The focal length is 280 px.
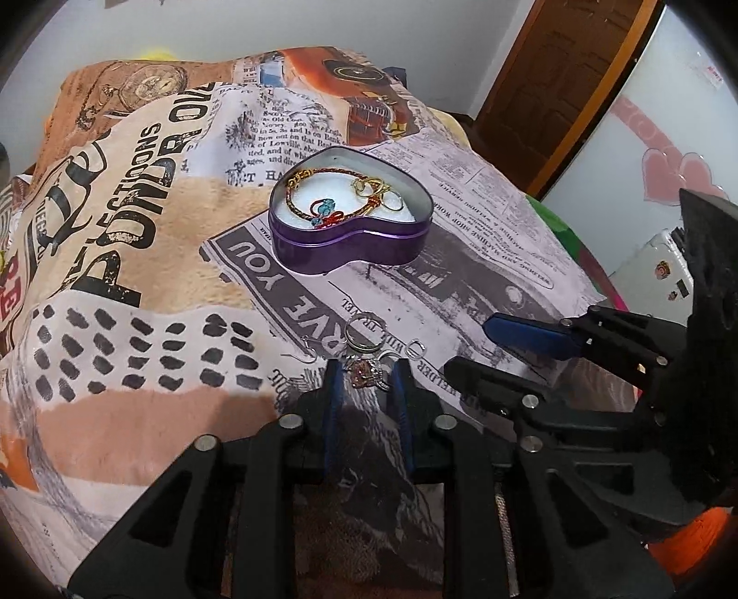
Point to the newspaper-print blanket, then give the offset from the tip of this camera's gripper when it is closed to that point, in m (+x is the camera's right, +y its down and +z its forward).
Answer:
(138,258), offset (-0.121, -0.055, -0.020)

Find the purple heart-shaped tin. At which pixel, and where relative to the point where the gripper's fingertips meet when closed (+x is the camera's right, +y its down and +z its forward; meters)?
(350, 240), offset (-0.011, -0.067, 0.028)

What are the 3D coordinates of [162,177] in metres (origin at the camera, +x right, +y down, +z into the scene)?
(-0.148, -0.085, 0.149)

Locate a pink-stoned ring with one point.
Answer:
(364, 371)

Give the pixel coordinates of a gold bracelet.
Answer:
[341, 194]

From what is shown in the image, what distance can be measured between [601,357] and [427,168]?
0.22 meters

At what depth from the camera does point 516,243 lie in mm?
223

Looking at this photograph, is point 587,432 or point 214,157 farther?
point 214,157

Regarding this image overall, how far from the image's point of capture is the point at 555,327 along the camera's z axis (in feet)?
0.42

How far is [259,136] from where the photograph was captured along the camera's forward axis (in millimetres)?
213

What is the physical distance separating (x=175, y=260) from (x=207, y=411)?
92 millimetres

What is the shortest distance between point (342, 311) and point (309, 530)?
10.9 centimetres

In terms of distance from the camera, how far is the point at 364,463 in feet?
0.34

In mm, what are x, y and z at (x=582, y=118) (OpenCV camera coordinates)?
(812, -686, 685)

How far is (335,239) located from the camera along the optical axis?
0.497 ft

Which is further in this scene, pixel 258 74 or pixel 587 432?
pixel 258 74

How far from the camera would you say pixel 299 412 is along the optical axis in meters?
0.09

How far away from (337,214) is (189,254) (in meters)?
0.09

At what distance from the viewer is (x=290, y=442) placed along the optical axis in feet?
0.23

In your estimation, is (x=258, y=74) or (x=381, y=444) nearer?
(x=381, y=444)

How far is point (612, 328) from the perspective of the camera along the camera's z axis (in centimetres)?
11.6

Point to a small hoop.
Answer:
(416, 349)
